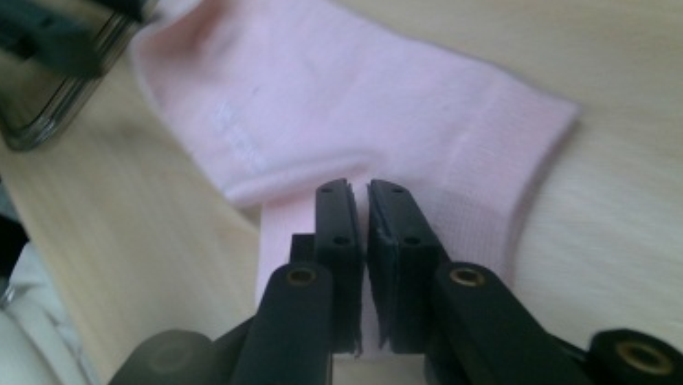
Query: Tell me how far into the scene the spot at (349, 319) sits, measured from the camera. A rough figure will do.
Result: Its depth is about 7 centimeters.
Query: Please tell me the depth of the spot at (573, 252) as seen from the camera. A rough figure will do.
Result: I'd say 9 centimeters.
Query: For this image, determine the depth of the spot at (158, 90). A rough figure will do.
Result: Maybe 17 centimeters.
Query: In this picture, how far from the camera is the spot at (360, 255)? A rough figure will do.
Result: Around 7 centimeters.
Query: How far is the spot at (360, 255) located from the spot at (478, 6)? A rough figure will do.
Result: Straight line: 9 centimeters.
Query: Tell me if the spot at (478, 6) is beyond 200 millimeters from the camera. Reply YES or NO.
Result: NO
